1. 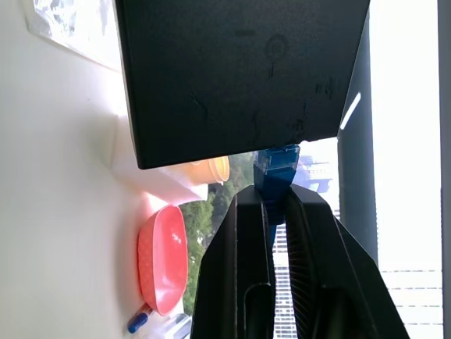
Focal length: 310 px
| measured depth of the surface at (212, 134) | 0.072 metres |
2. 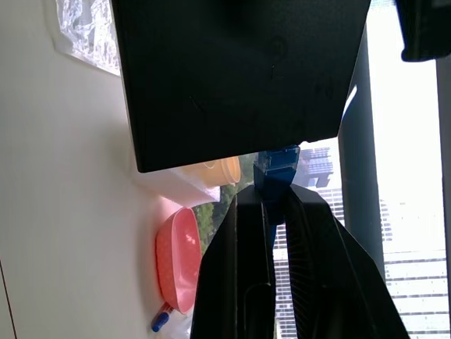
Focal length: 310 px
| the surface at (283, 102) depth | 0.072 metres |
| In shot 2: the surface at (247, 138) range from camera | 0.074 metres |
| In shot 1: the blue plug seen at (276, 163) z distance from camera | 0.082 metres |
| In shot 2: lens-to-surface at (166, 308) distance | 0.462 metres |
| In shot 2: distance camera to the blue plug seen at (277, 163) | 0.081 metres |
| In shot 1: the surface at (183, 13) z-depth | 0.058 metres |
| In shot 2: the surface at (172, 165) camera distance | 0.073 metres |
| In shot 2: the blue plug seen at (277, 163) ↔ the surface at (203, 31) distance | 0.037 metres |
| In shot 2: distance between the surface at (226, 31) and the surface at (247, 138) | 0.024 metres |
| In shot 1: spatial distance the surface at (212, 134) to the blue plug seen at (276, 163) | 0.020 metres |
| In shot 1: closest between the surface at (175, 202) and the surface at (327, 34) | the surface at (327, 34) |
